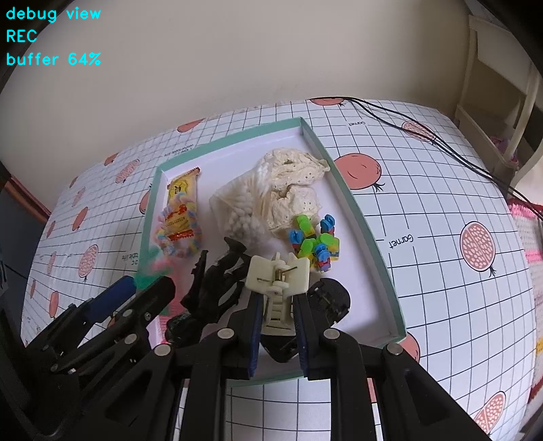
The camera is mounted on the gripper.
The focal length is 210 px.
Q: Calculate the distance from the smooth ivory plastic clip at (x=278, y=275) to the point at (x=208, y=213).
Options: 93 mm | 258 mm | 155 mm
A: 155 mm
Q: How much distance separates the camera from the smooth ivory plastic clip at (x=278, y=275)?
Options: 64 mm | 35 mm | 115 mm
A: 115 mm
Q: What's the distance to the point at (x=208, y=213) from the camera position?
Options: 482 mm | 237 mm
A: 237 mm
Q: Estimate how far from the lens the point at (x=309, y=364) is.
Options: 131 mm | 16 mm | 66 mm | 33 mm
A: 66 mm
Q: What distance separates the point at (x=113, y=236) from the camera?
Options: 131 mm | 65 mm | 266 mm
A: 266 mm
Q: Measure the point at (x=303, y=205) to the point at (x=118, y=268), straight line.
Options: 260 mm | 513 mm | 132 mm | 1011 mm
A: 260 mm
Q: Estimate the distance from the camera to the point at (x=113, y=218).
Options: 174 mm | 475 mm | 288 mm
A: 288 mm
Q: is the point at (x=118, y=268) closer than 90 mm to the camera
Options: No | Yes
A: No
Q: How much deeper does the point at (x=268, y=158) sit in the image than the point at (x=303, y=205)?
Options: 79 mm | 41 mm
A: 41 mm
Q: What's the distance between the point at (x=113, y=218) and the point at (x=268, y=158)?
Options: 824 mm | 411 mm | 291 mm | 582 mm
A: 291 mm
